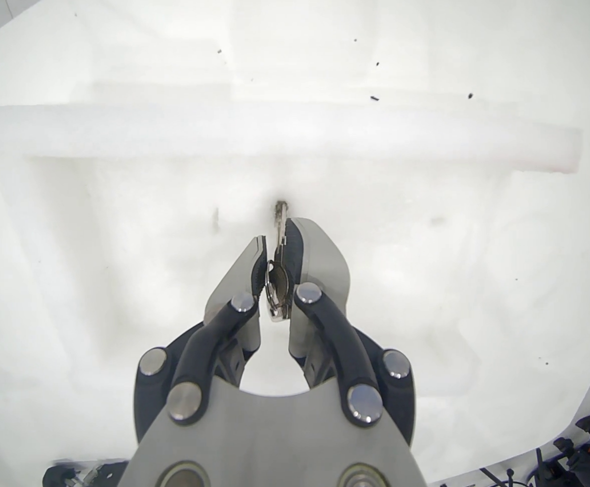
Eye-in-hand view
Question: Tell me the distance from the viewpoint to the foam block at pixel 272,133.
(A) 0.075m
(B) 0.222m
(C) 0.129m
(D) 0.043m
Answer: (C) 0.129m

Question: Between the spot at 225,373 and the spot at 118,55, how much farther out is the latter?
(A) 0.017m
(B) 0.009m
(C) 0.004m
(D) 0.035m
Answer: (D) 0.035m

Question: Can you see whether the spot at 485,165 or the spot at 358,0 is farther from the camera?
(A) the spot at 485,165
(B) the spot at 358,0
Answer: (A) the spot at 485,165

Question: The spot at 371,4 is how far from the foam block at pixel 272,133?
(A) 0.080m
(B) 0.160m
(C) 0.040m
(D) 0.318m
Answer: (A) 0.080m

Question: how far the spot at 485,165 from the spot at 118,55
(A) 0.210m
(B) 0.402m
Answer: (A) 0.210m

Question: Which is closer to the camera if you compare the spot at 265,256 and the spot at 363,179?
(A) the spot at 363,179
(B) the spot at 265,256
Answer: (B) the spot at 265,256

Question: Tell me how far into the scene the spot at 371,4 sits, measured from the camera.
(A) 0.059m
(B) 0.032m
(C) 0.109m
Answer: (C) 0.109m

